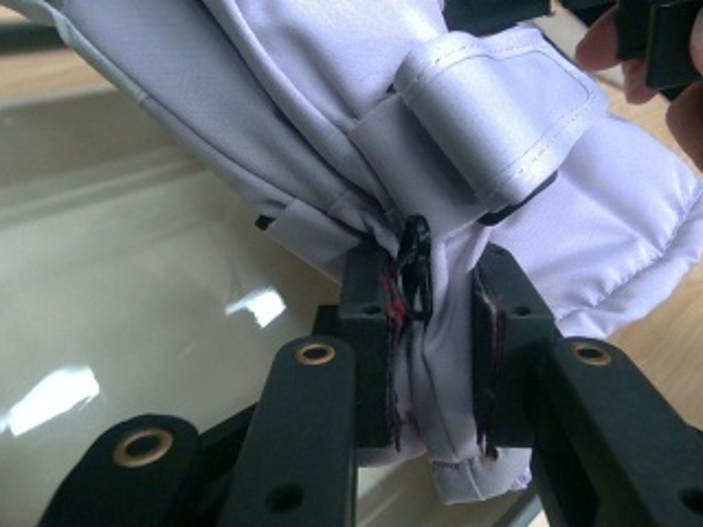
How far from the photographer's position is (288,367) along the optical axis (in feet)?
0.224

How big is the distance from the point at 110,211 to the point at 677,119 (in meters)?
0.271

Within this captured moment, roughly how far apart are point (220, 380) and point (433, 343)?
0.542 ft

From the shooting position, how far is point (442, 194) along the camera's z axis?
92 mm

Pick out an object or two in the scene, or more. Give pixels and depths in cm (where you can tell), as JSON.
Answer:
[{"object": "lilac fabric", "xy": [528, 207]}, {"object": "small black clip", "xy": [416, 264], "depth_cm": 9.1}]

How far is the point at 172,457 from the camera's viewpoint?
0.180 ft

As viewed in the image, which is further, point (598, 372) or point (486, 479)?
point (486, 479)

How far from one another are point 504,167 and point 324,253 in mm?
46

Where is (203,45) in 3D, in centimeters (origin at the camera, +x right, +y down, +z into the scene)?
(-2.9, -4.3, 9.6)

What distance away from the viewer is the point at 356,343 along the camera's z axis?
0.078 metres

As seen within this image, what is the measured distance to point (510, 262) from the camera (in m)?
0.094

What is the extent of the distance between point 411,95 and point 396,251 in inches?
1.21

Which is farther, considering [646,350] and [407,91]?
[646,350]

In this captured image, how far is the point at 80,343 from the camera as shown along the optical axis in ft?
0.735

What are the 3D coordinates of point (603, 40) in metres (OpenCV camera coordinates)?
(0.087, -0.077, 0.158)

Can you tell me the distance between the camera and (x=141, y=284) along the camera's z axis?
0.246m

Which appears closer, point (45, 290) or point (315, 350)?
point (315, 350)

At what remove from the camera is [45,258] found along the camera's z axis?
0.240 metres
